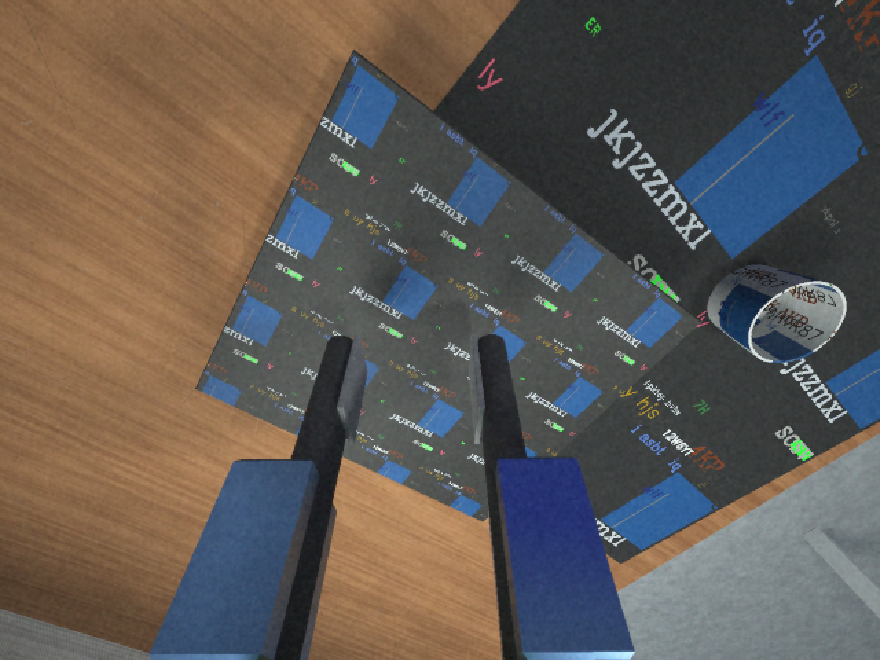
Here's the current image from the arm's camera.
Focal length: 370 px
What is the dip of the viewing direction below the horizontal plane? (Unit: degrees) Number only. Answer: 64
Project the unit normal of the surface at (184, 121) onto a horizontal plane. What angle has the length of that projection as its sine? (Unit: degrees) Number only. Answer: 0
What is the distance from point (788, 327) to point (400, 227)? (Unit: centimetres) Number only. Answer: 23
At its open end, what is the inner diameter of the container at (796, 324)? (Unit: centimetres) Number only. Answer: 4
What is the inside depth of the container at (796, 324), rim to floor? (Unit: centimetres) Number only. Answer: 3
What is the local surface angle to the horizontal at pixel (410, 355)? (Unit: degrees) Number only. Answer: 0
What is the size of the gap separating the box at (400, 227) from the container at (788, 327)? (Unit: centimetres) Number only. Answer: 3
